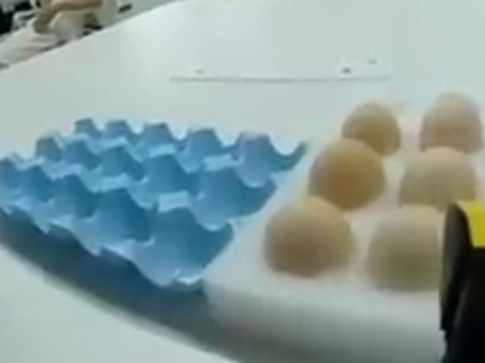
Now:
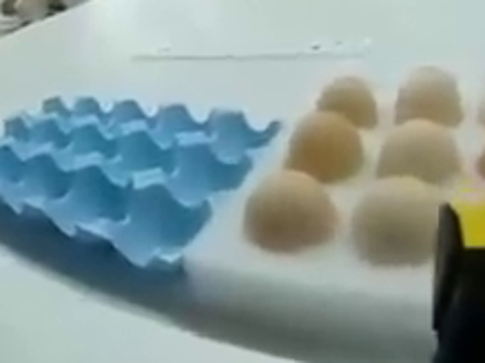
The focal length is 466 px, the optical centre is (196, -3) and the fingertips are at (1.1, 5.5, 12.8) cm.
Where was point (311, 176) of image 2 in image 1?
[331, 203]
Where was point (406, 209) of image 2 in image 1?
[425, 236]
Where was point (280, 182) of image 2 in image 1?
[301, 208]
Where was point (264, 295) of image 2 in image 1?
[283, 318]
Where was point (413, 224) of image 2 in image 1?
[430, 251]
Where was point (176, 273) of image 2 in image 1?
[195, 294]
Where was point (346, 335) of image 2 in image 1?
[364, 359]
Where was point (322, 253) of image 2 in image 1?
[341, 278]
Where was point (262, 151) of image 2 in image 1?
[286, 176]
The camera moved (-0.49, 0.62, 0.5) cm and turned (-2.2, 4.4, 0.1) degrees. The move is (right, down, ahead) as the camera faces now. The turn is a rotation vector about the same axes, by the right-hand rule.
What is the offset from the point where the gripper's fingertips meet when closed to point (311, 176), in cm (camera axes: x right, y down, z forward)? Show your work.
Same point in image 1: (331, 203)
Lens distortion: too large to triangulate
Depth by eye ≈ 22.0 cm
Right of the camera ≈ 5.8 cm
Down from the camera ≈ 9.1 cm
From the fingertips = (right, down, depth) - fingertips = (5.8, 9.1, 22.0) - (1.1, 5.5, 12.8) = (4.7, 3.6, 9.2) cm
Would the fingertips close on that exact spot? no
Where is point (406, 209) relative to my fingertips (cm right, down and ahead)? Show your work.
Same point in image 1: (425, 236)
Lens distortion: too large to triangulate
Depth by eye ≈ 15.8 cm
Right of the camera ≈ 8.3 cm
Down from the camera ≈ 8.4 cm
From the fingertips = (right, down, depth) - fingertips = (8.3, 8.4, 15.8) - (1.1, 5.5, 12.8) = (7.2, 2.9, 3.0) cm
Would the fingertips close on that exact spot? no
